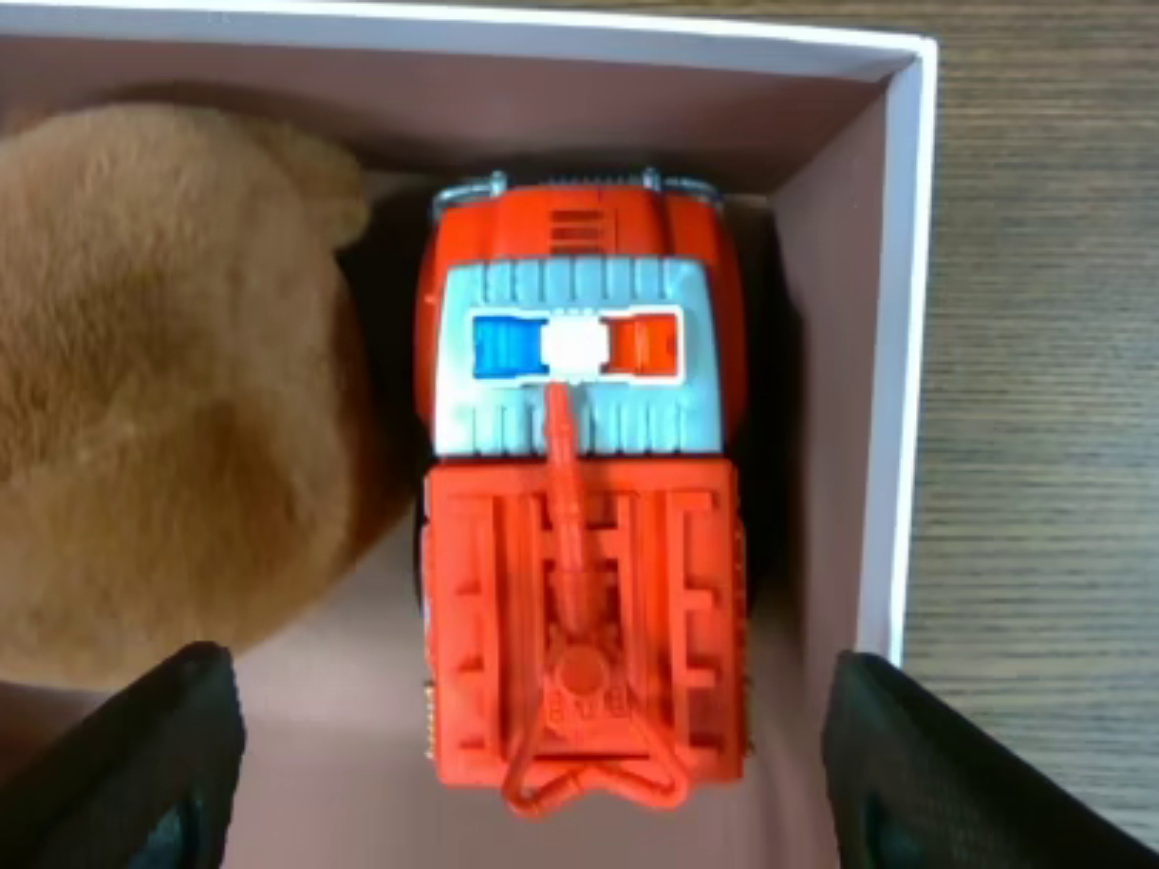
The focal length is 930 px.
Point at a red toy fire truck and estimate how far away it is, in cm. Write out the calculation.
Pixel: (579, 286)
Opposite edges: (577, 179), (588, 788)
Apparent span = √((588 − 577)² + (788 − 179)²) = 609 px
Real span ≈ 9.1 cm
Depth = focal length × real span / apparent span = 930 × 9.1 / 609 = 13.9 cm
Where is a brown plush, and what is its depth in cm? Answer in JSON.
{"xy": [103, 488], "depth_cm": 12.4}
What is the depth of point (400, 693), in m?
0.203
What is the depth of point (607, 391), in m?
0.130
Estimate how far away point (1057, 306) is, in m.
0.196
